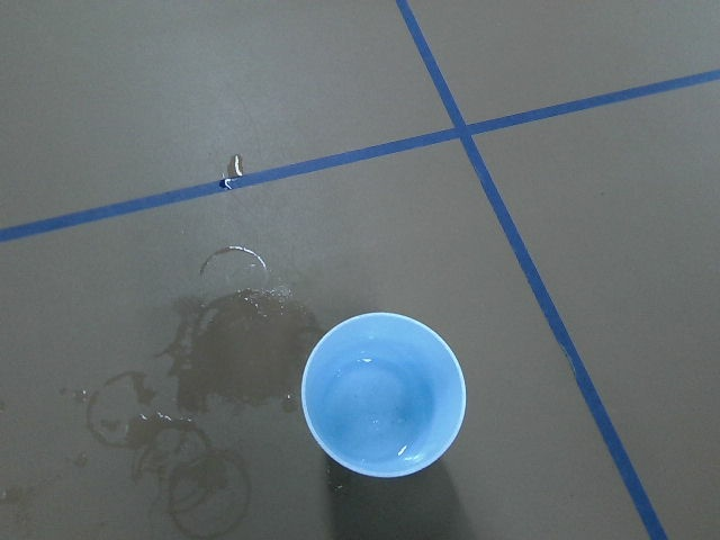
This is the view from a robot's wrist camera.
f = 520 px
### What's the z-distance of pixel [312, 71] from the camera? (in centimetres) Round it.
About 42 cm.

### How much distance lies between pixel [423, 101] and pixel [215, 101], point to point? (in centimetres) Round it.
About 17 cm.

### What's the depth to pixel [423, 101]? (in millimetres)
About 422 mm.

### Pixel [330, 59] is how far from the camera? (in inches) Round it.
About 17 in.

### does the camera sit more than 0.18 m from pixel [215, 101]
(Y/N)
Y.

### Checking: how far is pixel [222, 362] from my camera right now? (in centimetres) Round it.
About 33 cm.

